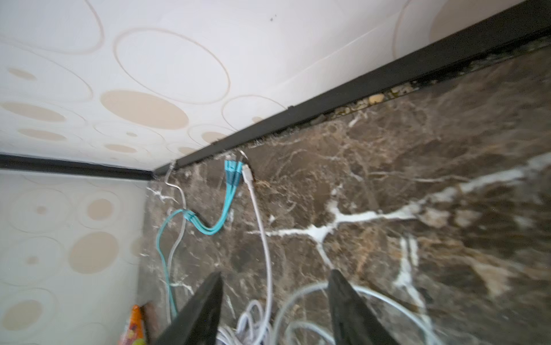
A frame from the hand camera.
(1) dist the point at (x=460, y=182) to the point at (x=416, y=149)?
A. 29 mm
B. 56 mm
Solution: A
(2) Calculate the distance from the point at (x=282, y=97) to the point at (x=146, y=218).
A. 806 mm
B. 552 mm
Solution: B
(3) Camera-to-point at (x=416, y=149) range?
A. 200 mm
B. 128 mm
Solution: B
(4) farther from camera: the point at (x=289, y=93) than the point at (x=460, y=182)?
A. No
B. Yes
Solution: B
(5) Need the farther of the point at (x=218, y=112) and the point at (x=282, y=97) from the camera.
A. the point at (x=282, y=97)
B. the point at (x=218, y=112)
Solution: B
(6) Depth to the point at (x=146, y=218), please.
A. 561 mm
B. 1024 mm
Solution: A
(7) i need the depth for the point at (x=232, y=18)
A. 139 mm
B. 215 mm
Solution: A
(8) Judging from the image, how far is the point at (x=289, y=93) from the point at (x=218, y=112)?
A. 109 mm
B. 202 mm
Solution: A
